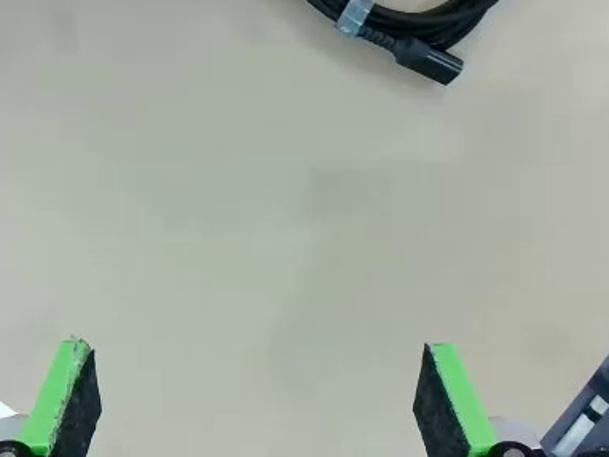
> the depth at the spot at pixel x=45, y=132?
277 millimetres
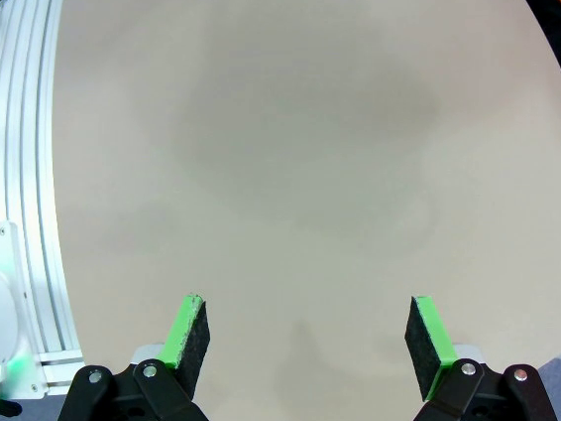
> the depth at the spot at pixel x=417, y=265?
291 millimetres
